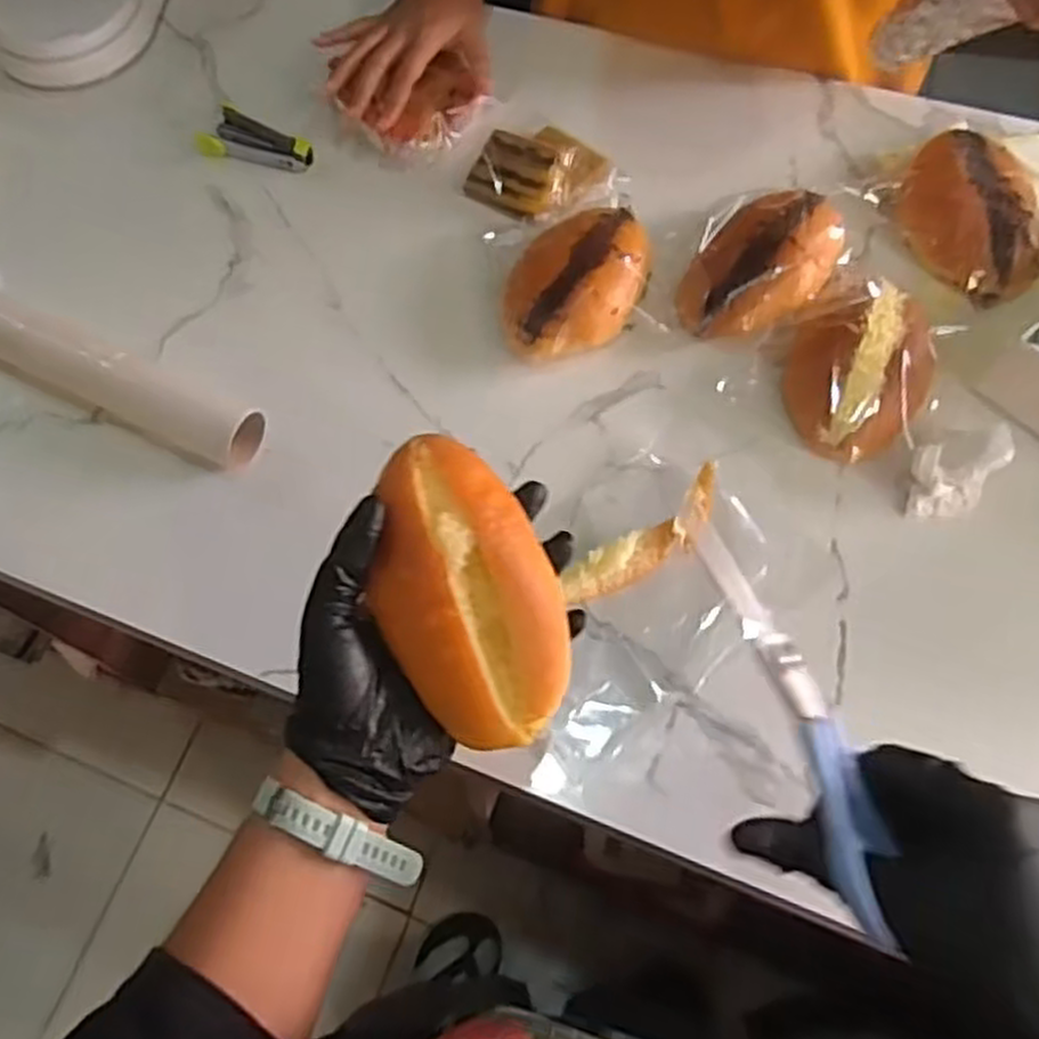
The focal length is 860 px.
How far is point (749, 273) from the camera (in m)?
0.57
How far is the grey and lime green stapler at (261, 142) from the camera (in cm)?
68.4
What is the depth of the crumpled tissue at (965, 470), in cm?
51.9
